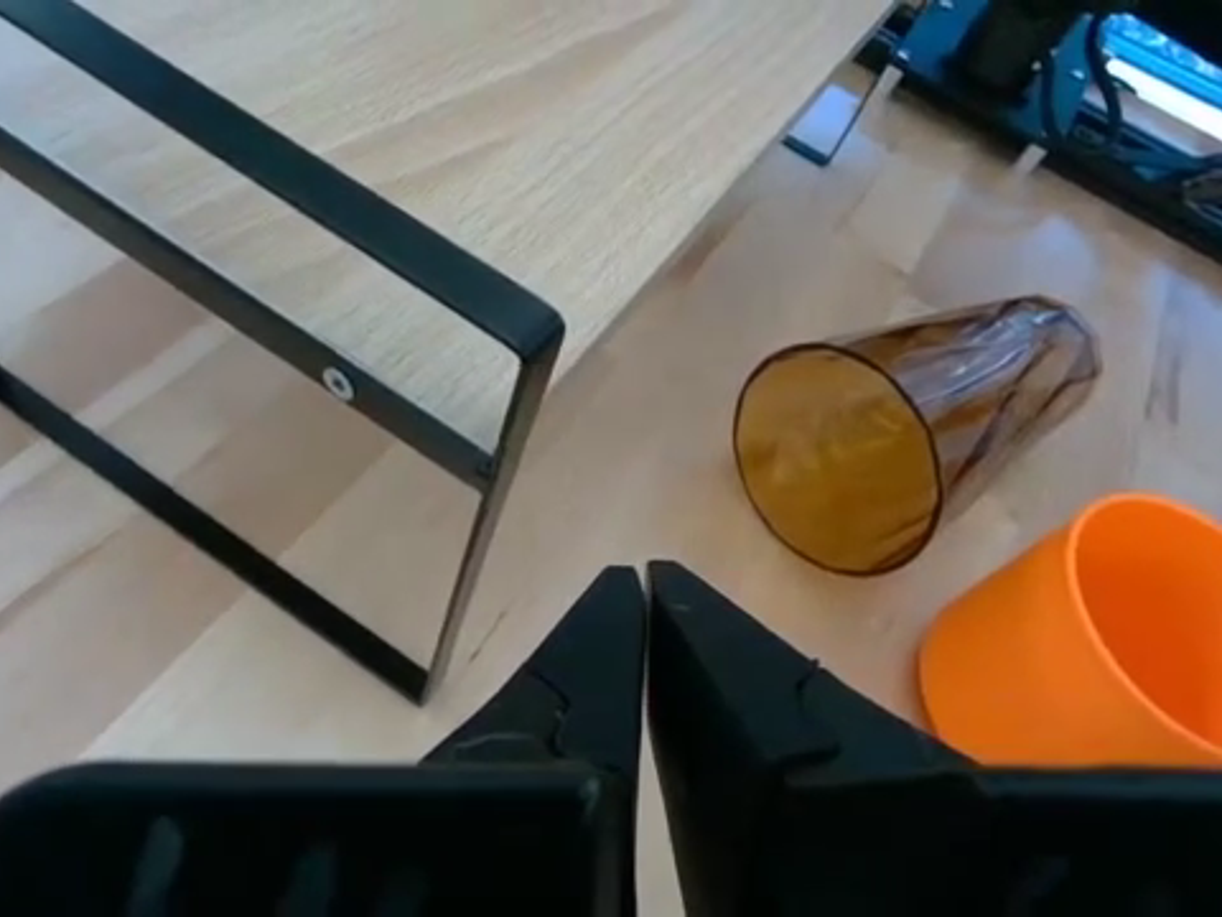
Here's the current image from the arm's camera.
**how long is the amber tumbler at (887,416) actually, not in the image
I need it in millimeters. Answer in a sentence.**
It measures roughly 143 mm.

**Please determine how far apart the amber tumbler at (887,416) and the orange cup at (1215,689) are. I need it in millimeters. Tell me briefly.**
Just about 135 mm.

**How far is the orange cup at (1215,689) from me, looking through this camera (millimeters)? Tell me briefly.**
265 mm or so.

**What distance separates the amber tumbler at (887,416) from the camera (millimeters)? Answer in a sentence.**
It's 295 mm away.

